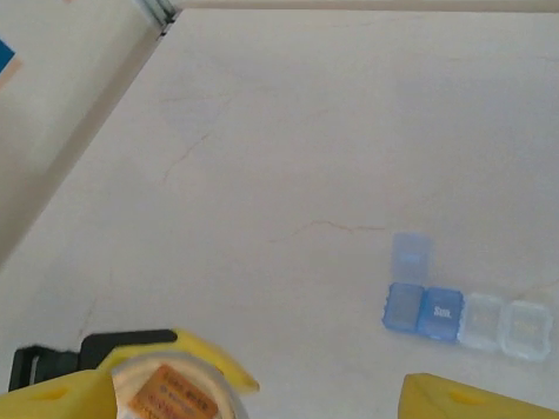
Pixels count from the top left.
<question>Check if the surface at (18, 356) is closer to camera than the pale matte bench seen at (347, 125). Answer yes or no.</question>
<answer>yes</answer>
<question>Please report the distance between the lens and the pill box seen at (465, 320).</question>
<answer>approx. 13.8 inches</answer>
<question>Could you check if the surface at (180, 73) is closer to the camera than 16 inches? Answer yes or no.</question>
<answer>no</answer>
